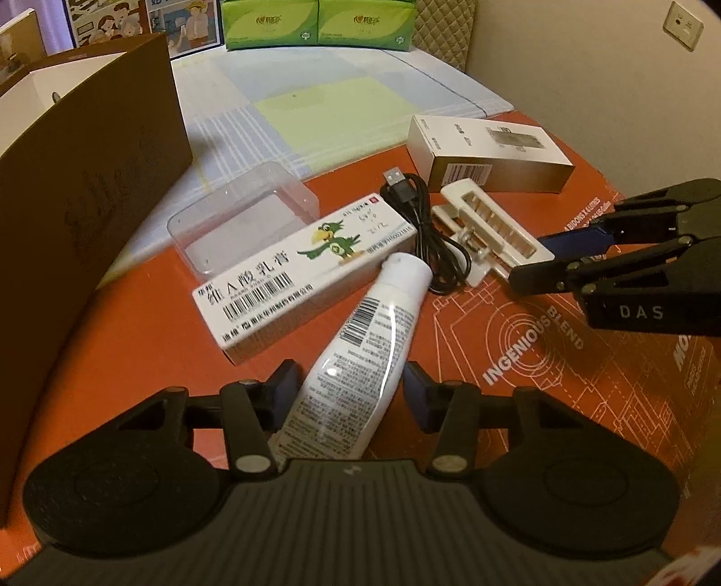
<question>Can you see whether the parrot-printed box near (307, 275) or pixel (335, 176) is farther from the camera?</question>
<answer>pixel (335, 176)</answer>
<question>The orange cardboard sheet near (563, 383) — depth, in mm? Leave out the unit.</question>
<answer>172</answer>
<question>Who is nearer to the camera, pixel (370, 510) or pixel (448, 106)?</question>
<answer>pixel (370, 510)</answer>
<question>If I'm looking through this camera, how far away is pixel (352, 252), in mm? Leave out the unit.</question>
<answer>179</answer>
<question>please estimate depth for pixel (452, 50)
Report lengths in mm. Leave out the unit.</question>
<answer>674</answer>
